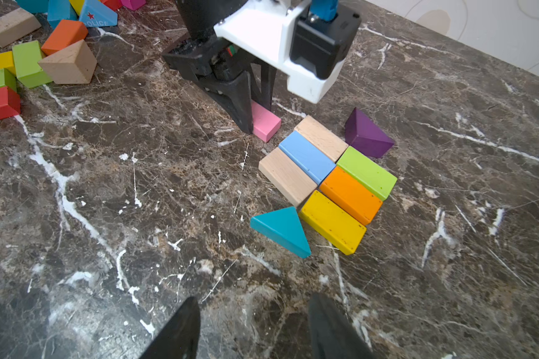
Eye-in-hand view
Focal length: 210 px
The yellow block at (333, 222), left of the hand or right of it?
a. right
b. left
a. right
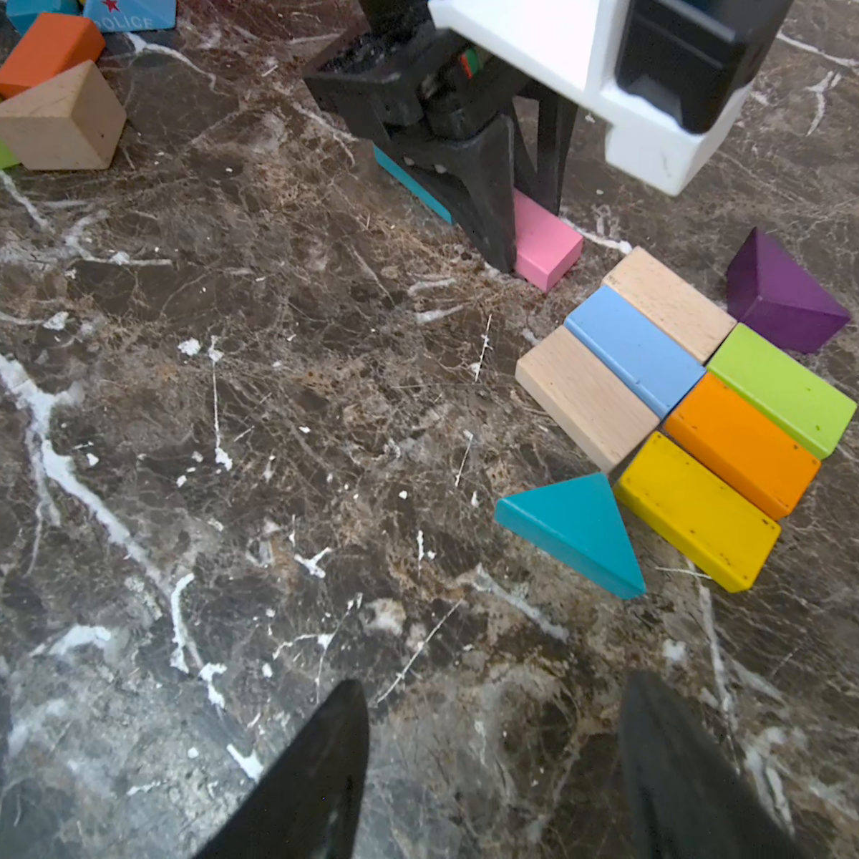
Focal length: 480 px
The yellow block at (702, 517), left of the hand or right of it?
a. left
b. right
b. right
